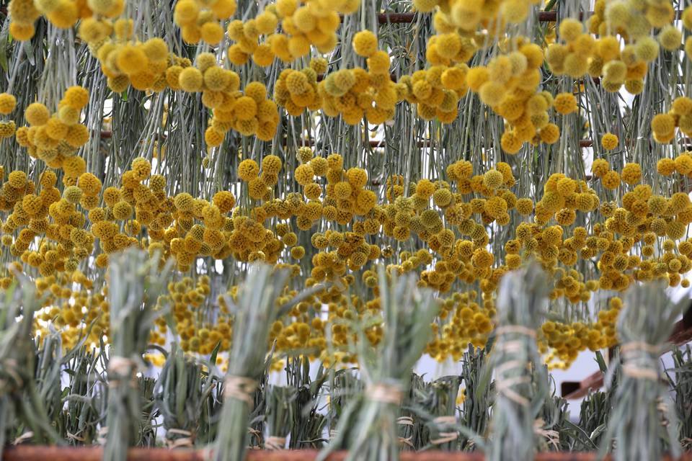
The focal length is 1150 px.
* **the twine tied around stems @ (x=510, y=364) depth estimate:** 1.1 m.
* **closer to camera (point (x=515, y=336) vs the cluster of yellow flowers @ (x=57, y=132)):** Point (x=515, y=336).
* **measured depth of point (x=643, y=309):** 1.1 m.
* **point (x=450, y=131) z-depth:** 1.9 m.
* **point (x=171, y=393) camera depth:** 1.3 m.
* **true distance the cluster of yellow flowers @ (x=57, y=132) to point (x=643, y=309):** 0.7 m.
